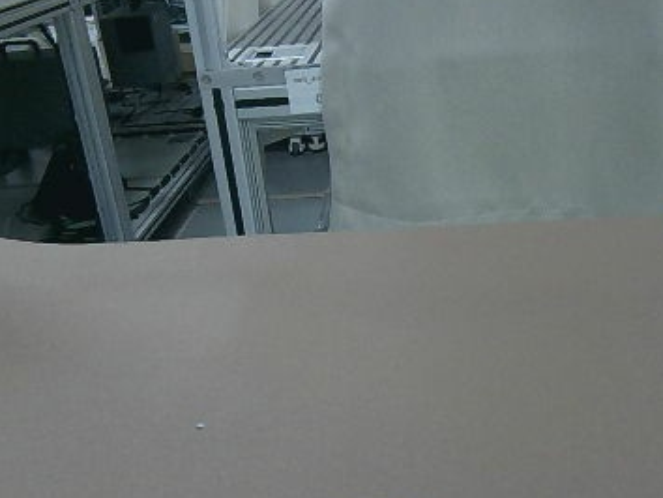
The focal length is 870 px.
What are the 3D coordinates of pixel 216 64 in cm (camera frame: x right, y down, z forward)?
(-13.4, -21.6, 104.9)

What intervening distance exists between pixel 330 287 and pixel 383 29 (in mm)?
618

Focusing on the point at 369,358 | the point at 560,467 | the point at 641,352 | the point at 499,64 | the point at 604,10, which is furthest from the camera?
the point at 499,64

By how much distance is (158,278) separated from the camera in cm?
42.8

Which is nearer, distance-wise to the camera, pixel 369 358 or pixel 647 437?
pixel 647 437

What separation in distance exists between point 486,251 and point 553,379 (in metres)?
0.117

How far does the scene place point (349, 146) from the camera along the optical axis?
101.6 centimetres

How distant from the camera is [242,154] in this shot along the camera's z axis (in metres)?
1.062

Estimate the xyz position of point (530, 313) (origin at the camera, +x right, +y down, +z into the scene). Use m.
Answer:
(0.082, 0.027, 0.353)

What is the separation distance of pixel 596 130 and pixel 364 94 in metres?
0.265

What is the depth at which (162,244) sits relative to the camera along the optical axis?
46.2cm

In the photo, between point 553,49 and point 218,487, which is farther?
point 553,49

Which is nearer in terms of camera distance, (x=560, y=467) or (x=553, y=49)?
(x=560, y=467)

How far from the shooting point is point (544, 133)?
0.990 meters

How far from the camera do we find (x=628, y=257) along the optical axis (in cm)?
38.8

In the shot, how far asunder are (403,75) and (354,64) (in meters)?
0.055

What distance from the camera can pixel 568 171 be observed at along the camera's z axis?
0.997 metres

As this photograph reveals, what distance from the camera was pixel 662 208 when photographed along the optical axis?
95.2cm

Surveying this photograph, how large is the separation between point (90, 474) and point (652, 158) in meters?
0.796

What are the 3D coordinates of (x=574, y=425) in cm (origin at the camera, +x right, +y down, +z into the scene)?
(8.0, 5.9, 28.0)

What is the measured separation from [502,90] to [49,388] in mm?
742

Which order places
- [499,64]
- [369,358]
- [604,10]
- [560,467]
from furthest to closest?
[499,64]
[604,10]
[369,358]
[560,467]

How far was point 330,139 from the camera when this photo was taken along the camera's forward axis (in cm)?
103.1
